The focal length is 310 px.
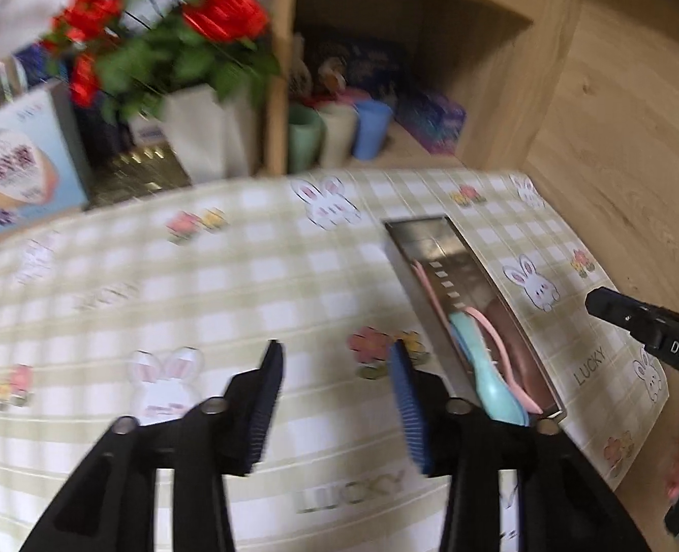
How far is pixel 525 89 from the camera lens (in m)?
0.432

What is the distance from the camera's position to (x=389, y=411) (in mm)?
261

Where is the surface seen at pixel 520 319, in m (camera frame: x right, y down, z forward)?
(0.227, 0.056, 0.345)

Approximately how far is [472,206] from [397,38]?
49.8 centimetres

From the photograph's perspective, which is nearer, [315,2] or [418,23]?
[315,2]

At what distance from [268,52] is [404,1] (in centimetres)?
53.1

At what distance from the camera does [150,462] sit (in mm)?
60

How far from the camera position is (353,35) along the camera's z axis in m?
0.579

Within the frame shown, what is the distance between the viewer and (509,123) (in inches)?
19.32

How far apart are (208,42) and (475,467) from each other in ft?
1.241

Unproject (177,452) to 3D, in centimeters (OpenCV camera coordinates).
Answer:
(-3.7, 4.1, 5.6)

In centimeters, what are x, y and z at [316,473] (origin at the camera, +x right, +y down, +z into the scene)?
(-1.8, 16.2, 21.9)

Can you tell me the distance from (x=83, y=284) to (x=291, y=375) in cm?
28.5

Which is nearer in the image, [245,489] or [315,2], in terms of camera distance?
[245,489]

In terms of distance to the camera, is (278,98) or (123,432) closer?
(123,432)

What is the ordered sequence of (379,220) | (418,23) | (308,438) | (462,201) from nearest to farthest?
1. (308,438)
2. (379,220)
3. (462,201)
4. (418,23)

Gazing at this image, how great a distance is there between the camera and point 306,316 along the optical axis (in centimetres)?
31.5

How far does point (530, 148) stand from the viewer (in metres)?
0.555

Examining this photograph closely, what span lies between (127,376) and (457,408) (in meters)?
0.294

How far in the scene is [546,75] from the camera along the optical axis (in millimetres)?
411

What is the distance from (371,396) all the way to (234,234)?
251mm

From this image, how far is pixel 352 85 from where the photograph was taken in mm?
620

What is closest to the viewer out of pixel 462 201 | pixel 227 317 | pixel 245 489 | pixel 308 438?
pixel 245 489
